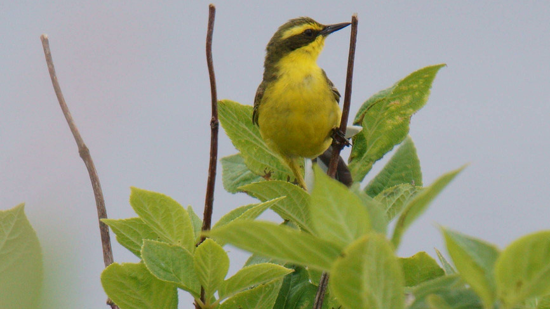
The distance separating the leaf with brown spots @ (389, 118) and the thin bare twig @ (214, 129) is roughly 12.3 centimetres.
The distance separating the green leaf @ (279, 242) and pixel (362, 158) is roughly 19.2 centimetres.
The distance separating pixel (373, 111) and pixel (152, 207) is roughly 15.5 centimetres.
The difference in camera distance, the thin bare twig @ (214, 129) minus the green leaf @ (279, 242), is 9.7 centimetres.
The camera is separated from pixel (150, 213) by 55.7 centimetres.
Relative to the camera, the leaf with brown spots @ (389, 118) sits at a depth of 62.4 centimetres.
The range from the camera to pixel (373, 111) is 63.5 centimetres.
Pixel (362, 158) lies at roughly 63.8 centimetres from the camera.
